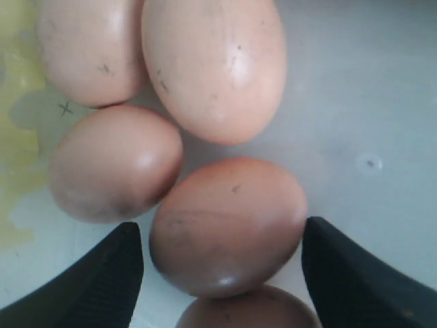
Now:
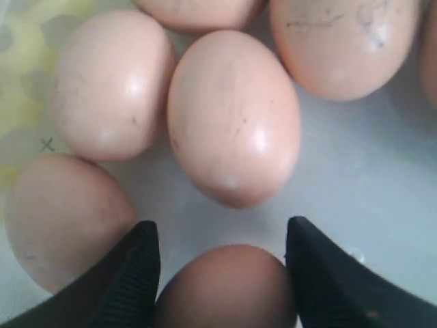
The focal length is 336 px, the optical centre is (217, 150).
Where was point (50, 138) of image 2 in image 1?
[67, 102]
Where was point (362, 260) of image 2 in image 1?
[382, 161]
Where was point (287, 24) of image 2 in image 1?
out of view
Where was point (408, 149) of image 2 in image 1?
[419, 27]
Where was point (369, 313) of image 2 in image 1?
on the gripper
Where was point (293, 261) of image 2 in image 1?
on the gripper
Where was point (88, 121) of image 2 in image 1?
[68, 67]
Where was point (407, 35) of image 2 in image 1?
out of view
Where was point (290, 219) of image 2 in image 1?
on the gripper
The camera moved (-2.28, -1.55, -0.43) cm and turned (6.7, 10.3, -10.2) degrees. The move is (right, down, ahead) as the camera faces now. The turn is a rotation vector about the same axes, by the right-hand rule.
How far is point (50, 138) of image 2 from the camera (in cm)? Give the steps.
Same point in image 1: (67, 102)
Lens distortion: small
Without the rotation = (67, 102) rotated by (-6.7, -10.3, 10.2) degrees = (-1, 105)
Disparity in x = -1 - 50 = -51 px
Pixels from centre = -1 - 217 = -218 px
Depth = (focal length × move right - pixels from centre × move ahead) / disparity = (336 × (-2.28) - (-218) × (-0.43)) / (-51) = (-766.08 - 93.74) / (-51) = -859.82 / (-51) = 16.9 cm
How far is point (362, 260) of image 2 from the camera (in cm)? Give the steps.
Same point in image 1: (382, 161)
Lens distortion: small
Without the rotation = (382, 161) rotated by (-6.7, -10.3, 10.2) degrees = (307, 221)
Disparity in x = 307 - 362 = -55 px
Pixels from centre = 307 - 217 = 90 px
Depth = (focal length × move right - pixels from centre × move ahead) / disparity = (336 × (-2.28) - 90 × (-0.43)) / (-55) = (-766.08 - (-38.7)) / (-55) = -727.38 / (-55) = 13.2 cm
